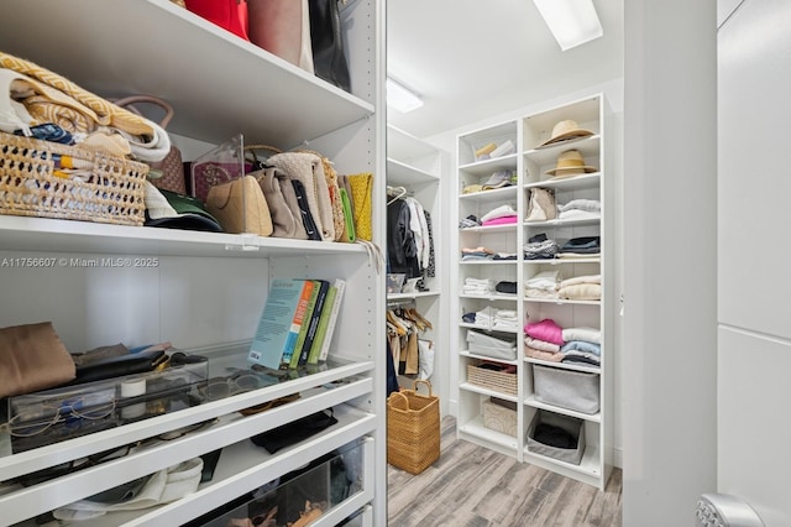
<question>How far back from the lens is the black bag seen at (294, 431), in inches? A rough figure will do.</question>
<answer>I'd say 41 inches.</answer>
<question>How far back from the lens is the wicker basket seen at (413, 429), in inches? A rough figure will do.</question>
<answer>I'd say 85 inches.</answer>
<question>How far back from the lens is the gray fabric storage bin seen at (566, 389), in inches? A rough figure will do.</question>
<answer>I'd say 85 inches.</answer>
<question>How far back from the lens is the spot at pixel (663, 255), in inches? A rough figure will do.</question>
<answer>I'd say 30 inches.</answer>
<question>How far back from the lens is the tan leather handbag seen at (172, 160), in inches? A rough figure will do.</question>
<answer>I'd say 40 inches.</answer>
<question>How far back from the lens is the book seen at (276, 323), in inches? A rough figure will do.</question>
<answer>I'd say 45 inches.</answer>
